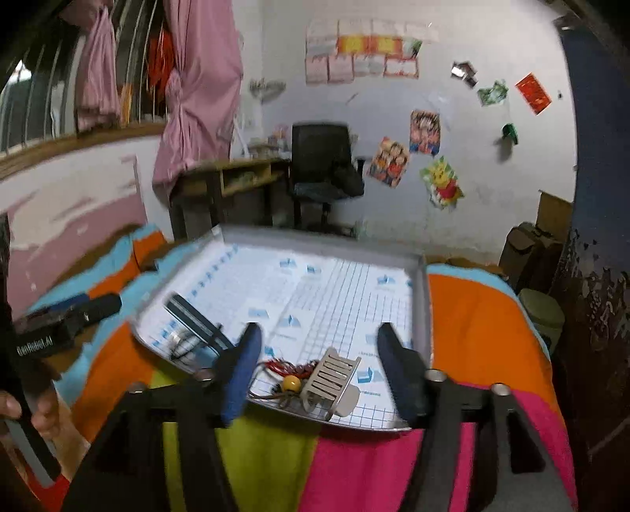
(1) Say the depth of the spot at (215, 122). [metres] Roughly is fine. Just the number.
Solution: 1.2
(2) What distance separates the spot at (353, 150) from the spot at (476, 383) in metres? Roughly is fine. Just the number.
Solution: 1.9
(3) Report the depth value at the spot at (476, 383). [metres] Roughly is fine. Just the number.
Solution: 0.2
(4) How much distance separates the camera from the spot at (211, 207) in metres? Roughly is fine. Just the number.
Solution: 1.0
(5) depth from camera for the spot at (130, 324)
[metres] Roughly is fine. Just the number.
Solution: 0.2
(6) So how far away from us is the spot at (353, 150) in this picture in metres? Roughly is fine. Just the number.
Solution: 1.8
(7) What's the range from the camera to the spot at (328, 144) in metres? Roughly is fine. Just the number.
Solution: 1.7
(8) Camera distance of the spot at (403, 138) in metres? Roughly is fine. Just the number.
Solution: 1.6
